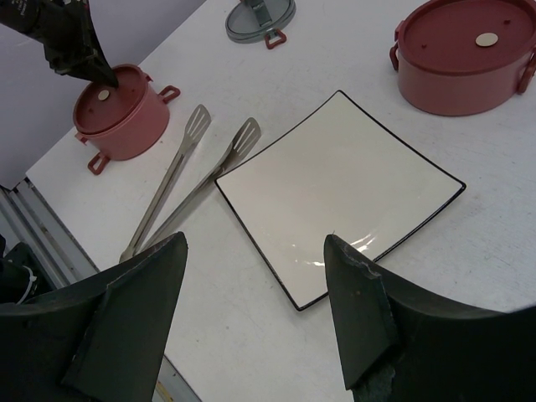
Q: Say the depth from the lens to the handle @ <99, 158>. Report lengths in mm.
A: 592 millimeters.
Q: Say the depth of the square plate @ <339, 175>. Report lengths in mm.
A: 399 millimeters.
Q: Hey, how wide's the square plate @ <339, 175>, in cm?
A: 21.3 centimeters.
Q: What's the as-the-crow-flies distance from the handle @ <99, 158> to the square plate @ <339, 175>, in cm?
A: 44.1 centimeters.
